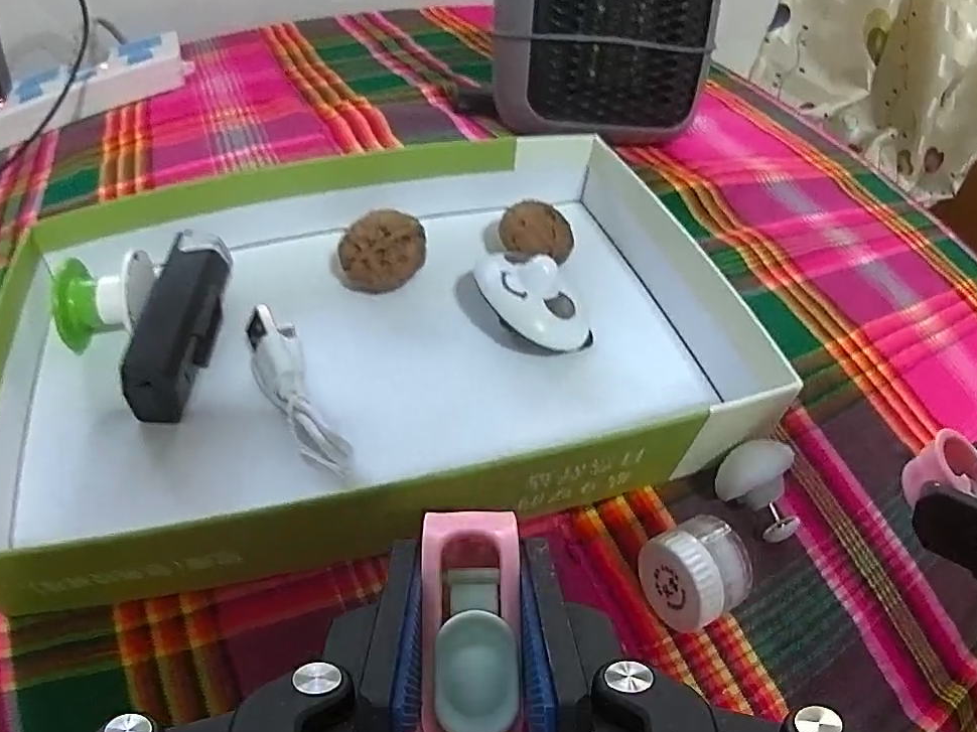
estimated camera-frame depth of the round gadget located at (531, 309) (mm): 194
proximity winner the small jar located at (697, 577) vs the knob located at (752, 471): small jar
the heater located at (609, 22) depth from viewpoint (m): 0.254
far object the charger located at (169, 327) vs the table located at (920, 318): table
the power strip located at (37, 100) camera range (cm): 30.2
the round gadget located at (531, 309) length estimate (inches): 1.6
